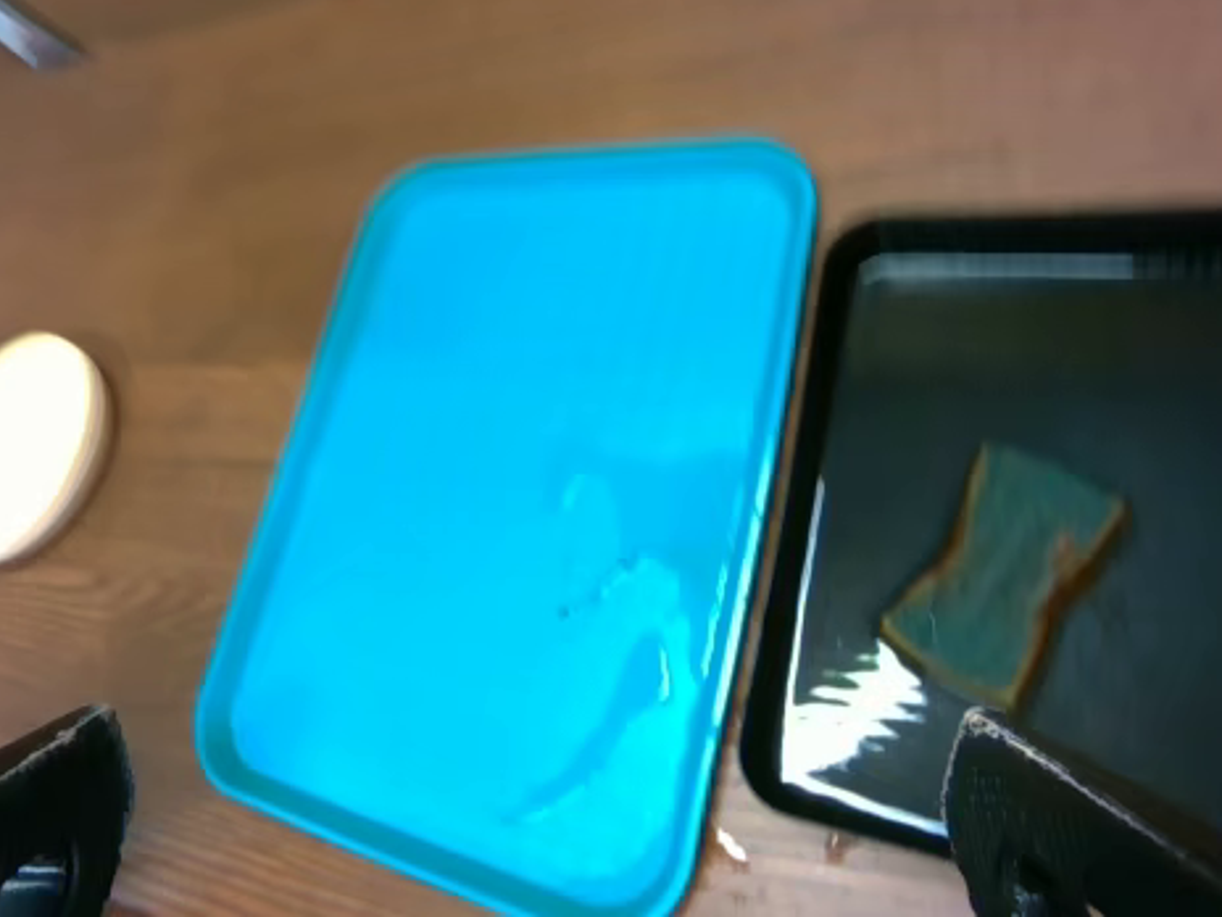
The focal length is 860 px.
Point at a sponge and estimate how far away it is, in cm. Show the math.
Pixel: (1007, 602)
Endpoints: (939, 683), (1064, 469)
Span in the image = sqrt((1064 - 939)**2 + (683 - 469)**2) = 248 px
Actual span ~ 9.7 cm
Depth = focal length * actual span / span in the image = 860 * 9.7 / 248 = 33.6 cm
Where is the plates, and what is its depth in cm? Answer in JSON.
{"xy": [14, 449], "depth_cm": 65.2}
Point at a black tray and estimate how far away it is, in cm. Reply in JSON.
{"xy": [1202, 364], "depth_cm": 34.3}
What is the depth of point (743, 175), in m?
0.476
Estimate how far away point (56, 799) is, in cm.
8.1
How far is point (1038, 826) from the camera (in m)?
0.078
